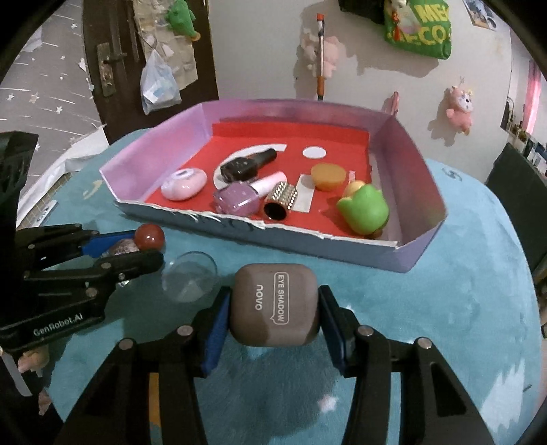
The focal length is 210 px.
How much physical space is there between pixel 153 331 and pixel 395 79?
123.8 centimetres

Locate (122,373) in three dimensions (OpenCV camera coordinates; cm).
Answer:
(-5.3, 4.8, 4.7)

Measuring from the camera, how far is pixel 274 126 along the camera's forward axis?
0.956 feet

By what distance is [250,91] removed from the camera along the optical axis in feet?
3.46

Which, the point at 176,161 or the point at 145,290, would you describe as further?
the point at 176,161

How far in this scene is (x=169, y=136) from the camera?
0.25 meters

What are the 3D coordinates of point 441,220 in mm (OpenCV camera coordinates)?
(103, -10, 98)

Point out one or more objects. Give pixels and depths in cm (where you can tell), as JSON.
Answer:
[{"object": "brown eye-shadow case", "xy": [275, 308], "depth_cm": 10.4}, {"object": "green toy", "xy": [364, 212], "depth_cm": 15.6}, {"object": "purple polish bottle", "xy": [237, 199], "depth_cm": 18.2}, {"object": "studded gold cap", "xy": [282, 201], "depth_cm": 17.4}, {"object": "clear glass dish", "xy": [189, 275]}, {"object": "round bench", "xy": [461, 308]}]

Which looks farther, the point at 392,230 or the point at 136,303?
the point at 392,230

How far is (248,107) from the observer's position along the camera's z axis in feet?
0.94

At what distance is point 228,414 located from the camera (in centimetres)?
9.1

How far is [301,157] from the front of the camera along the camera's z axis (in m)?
0.27

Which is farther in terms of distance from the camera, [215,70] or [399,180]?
[215,70]

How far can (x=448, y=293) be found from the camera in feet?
0.42

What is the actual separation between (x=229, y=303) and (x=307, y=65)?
1.11 m

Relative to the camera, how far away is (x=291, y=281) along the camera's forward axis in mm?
113

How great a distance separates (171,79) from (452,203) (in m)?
1.04

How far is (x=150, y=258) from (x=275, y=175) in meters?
0.14
